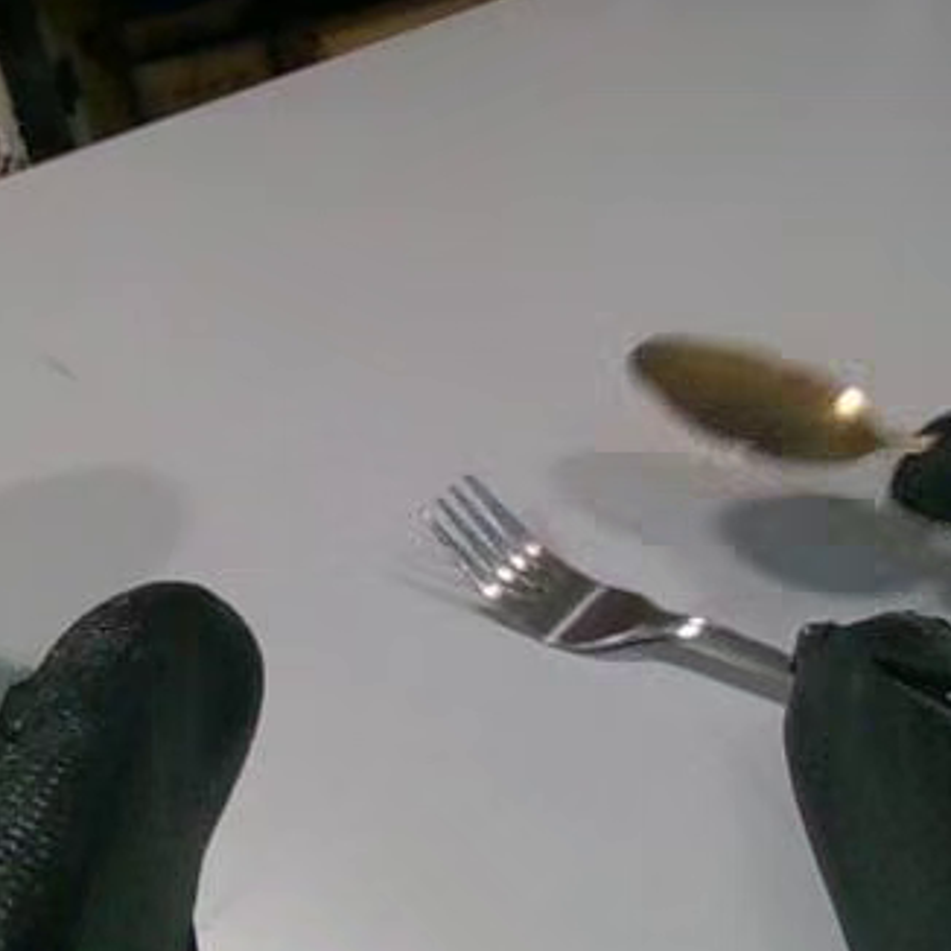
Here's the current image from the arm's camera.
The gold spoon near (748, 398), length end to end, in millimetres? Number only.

72

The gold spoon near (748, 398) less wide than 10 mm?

No

